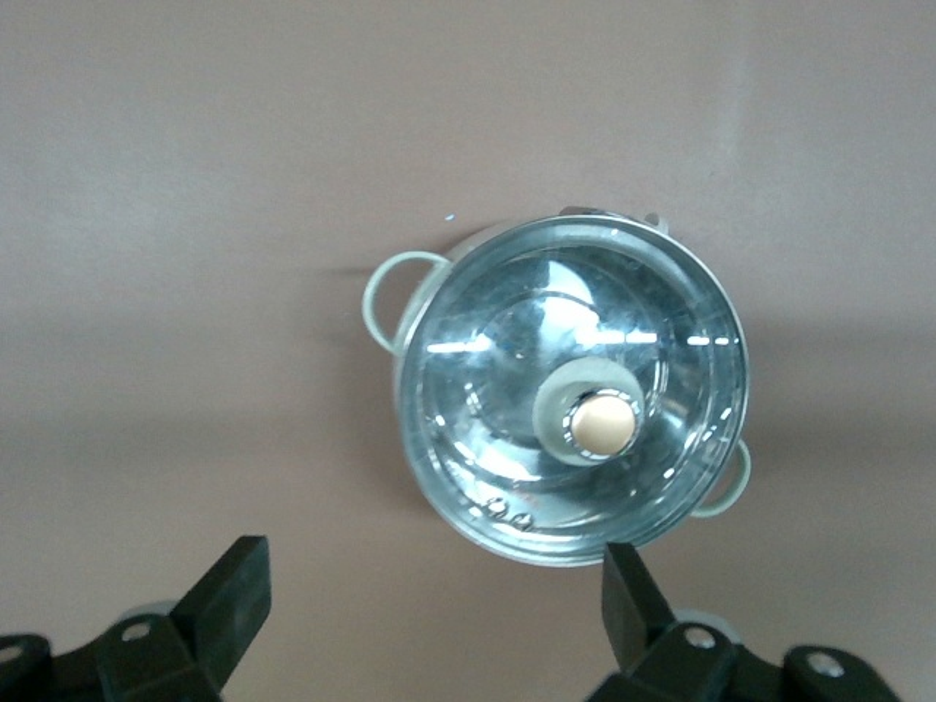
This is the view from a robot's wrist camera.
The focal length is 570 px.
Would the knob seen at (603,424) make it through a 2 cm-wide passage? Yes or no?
no
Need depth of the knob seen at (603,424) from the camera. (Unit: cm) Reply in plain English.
Looks like 32.3 cm.
